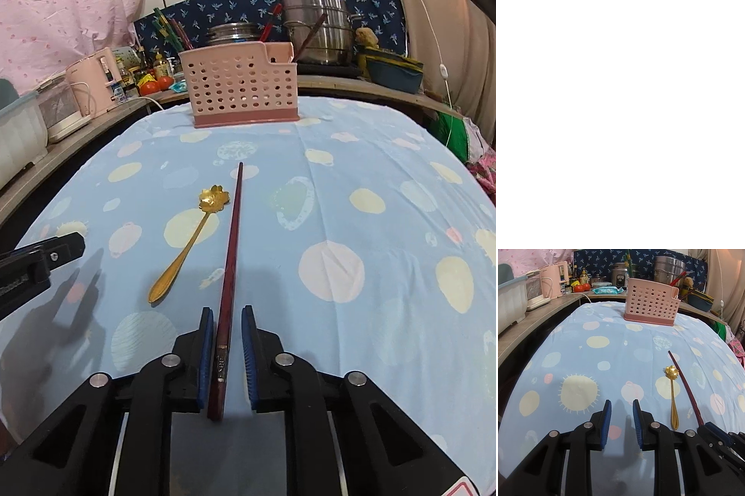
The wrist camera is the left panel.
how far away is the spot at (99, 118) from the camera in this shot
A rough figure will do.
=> 22 inches
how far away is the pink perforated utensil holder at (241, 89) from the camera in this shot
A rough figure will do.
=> 13 inches
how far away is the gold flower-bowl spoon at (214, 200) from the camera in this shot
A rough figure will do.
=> 8 inches
